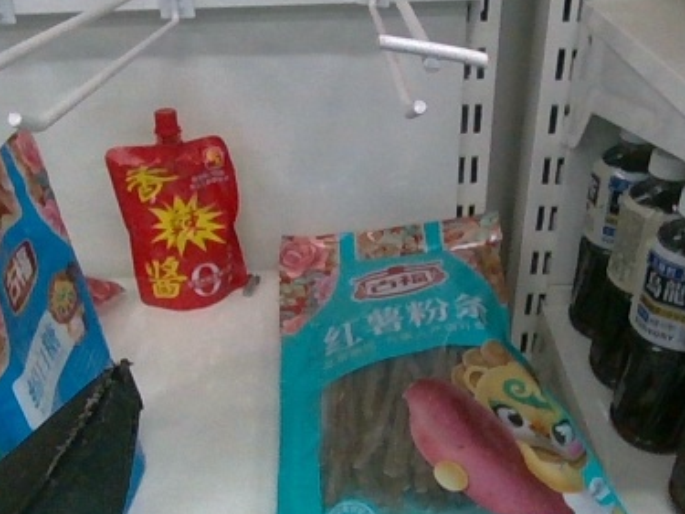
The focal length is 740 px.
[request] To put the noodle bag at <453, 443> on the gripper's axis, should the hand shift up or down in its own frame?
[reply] Down
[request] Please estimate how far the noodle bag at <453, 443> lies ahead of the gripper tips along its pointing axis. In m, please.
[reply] Approx. 0.237 meters
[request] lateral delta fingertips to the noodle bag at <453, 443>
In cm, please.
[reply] 4.4 centimeters to the right
